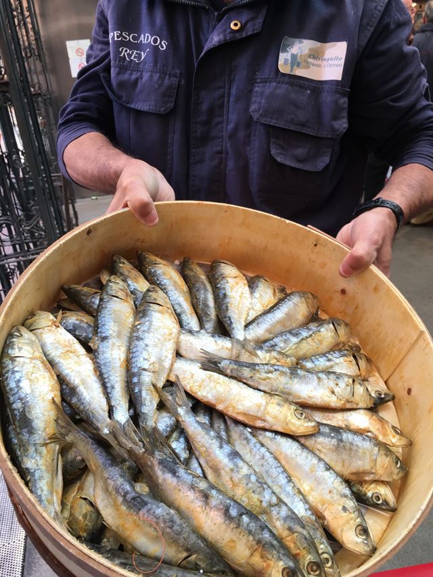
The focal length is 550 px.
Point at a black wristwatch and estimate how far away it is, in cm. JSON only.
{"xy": [381, 204], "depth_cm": 76.2}
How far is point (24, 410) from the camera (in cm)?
54.5
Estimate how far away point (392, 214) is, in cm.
75.5
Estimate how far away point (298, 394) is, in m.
0.613
